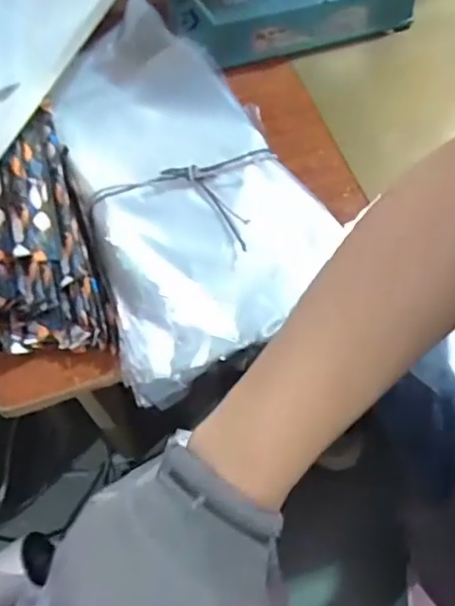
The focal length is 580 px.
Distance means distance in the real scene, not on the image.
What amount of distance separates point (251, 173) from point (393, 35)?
11.94 inches

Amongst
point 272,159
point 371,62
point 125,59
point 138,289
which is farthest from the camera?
point 371,62

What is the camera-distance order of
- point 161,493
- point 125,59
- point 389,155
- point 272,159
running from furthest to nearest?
point 389,155, point 125,59, point 272,159, point 161,493

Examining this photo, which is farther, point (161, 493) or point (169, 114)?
point (169, 114)

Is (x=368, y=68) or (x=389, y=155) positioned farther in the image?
(x=389, y=155)

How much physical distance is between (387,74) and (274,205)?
332 mm

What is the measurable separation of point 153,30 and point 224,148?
163 mm

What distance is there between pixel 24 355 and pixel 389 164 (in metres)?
0.66

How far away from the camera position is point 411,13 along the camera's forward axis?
0.68 meters

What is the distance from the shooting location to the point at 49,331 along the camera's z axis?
0.50 metres

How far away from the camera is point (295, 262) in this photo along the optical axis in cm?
53.3

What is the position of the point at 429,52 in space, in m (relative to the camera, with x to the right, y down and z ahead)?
(0.260, -0.324, 0.719)

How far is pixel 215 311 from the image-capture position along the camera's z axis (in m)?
0.51

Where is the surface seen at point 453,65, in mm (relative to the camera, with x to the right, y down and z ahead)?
(304, -320, 747)

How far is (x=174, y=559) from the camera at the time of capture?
9.63 inches

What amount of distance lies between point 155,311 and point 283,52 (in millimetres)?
374

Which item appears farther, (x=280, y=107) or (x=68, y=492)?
(x=68, y=492)

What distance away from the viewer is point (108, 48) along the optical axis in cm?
69.1

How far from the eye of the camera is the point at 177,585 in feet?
0.79

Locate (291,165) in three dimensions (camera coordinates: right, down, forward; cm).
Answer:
(6.7, -14.6, 60.2)

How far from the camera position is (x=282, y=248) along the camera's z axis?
535 millimetres

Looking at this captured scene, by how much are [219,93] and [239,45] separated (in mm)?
98

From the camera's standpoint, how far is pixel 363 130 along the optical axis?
85.2 cm
